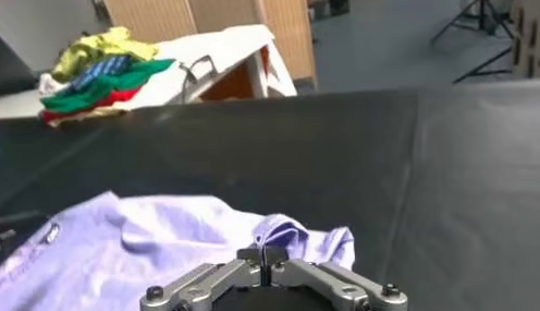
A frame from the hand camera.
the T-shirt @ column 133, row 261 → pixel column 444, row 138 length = 11.9 in
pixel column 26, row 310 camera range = 10.0 in
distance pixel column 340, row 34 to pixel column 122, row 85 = 139.8 in
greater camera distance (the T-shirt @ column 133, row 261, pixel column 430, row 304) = the T-shirt @ column 133, row 261
